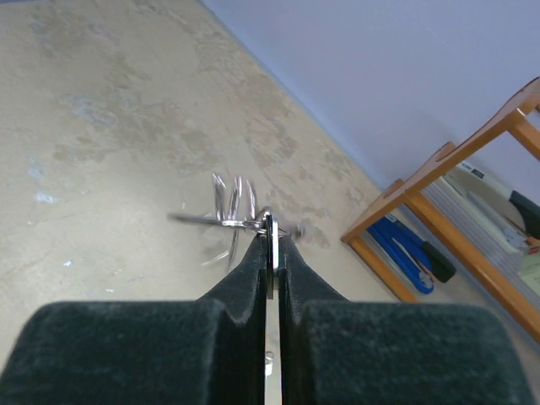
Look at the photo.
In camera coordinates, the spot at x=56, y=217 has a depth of 38.2 centimetres.
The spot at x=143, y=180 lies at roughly 44.7 centimetres from the camera.
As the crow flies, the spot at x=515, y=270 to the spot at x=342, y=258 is 22.7 centimetres.
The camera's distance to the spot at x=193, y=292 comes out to 40.3 centimetres.
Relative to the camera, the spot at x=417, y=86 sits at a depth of 53.1 centimetres.
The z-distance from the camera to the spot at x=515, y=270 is 42.7 centimetres.
